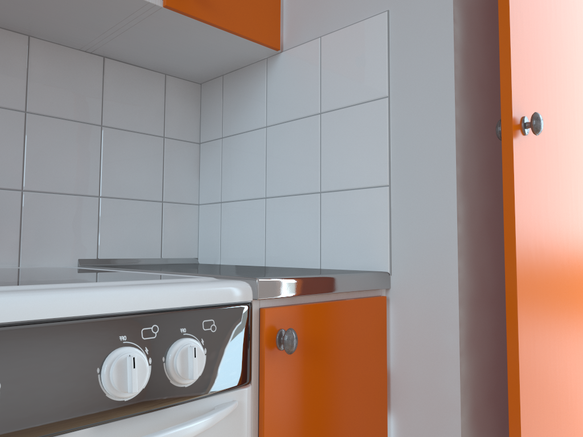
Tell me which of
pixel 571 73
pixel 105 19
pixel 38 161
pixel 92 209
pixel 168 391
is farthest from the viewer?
pixel 92 209

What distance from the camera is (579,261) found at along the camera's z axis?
1001 millimetres

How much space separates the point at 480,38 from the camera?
104cm

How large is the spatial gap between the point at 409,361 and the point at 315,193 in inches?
16.7

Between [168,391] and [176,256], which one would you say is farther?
[176,256]

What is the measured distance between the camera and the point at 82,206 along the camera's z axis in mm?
1272

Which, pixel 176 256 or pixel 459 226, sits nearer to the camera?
pixel 459 226

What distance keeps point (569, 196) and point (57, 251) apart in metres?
1.14

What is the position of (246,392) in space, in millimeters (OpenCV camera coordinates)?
(-44, 267, 751)

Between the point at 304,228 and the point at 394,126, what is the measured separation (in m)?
0.32

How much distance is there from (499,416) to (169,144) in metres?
1.07

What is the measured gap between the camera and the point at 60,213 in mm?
1234

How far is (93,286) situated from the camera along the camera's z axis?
2.07 feet

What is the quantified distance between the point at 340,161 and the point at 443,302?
38 centimetres

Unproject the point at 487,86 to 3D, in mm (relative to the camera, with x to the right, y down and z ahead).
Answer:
(439, -263, 1052)

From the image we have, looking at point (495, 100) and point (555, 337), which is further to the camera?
point (495, 100)

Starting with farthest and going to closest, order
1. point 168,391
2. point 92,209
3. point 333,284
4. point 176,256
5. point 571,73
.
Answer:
point 176,256, point 92,209, point 571,73, point 333,284, point 168,391

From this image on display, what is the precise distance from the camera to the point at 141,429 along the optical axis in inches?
24.8

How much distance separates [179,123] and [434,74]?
0.78 metres

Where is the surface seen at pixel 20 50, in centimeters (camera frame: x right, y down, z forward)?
(-60, -38, 119)

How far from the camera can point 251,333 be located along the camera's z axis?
0.77 metres

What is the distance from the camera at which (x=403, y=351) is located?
1.00 m

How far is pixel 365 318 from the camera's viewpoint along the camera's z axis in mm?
961
